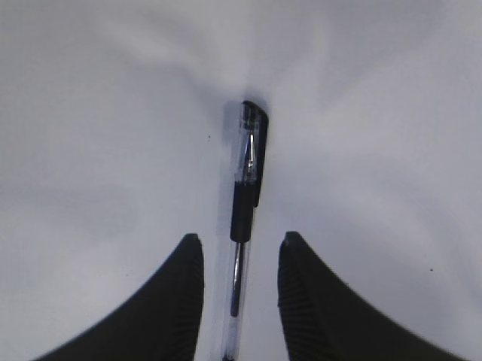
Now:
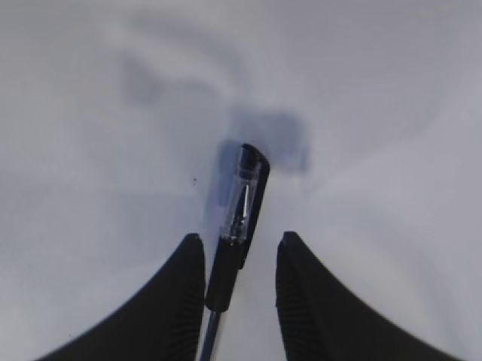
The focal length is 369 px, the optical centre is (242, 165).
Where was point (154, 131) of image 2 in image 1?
[171, 99]
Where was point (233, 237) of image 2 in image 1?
[245, 179]
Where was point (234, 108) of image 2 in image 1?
[233, 72]
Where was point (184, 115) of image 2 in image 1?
[193, 83]
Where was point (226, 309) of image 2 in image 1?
[248, 240]
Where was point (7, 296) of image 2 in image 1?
[75, 245]
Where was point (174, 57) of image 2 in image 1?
[179, 36]
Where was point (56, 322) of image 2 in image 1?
[115, 263]
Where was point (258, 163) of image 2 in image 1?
[258, 115]
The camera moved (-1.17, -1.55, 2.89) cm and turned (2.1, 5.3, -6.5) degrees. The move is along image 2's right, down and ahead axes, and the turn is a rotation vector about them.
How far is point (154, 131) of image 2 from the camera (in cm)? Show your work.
In image 1: (171, 99)
Lens distortion: small
Corrected for the turn = (171, 99) rotated by (-2.1, -5.3, 6.5) degrees = (143, 102)
Shift in y = 102 - 131 = -29 px
Pixels from centre = 102 - 165 = -63 px
Depth = (focal length * move down - pixels from centre * move ahead) / shift = (369 * (-1.55) - (-63) * 2.89) / (-29) = (-571.95 - (-182.07)) / (-29) = -389.88 / (-29) = 13.4 cm
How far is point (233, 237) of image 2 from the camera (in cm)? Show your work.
In image 1: (245, 179)
Lens distortion: small
Corrected for the turn = (245, 179) rotated by (-2.1, -5.3, 6.5) degrees = (208, 191)
Shift in y = 191 - 237 = -46 px
Pixels from centre = 191 - 165 = 26 px
Depth = (focal length * move down - pixels from centre * move ahead) / shift = (369 * (-1.55) - 26 * 2.89) / (-46) = (-571.95 - 75.14) / (-46) = -647.09 / (-46) = 14.1 cm
